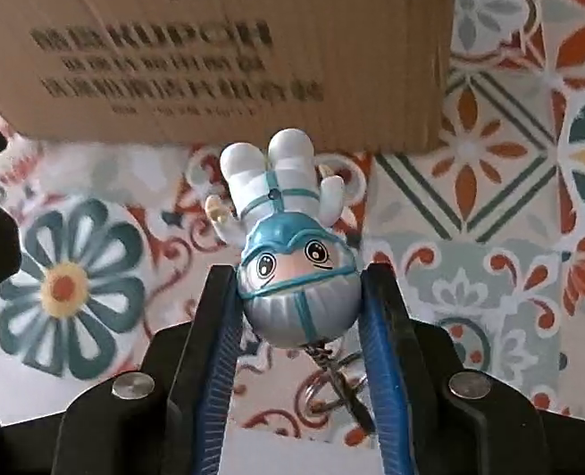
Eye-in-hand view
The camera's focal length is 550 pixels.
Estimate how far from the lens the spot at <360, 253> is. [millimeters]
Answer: About 241 mm from the camera.
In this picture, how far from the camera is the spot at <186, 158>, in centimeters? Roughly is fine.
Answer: That's 27 cm.
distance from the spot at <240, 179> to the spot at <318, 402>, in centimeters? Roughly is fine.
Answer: Estimated: 12 cm.
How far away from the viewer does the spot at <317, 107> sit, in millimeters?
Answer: It's roughly 224 mm from the lens.
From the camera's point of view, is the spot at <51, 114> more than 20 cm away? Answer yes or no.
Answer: Yes.
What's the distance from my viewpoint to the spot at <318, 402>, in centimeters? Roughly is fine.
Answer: Close to 22 cm.
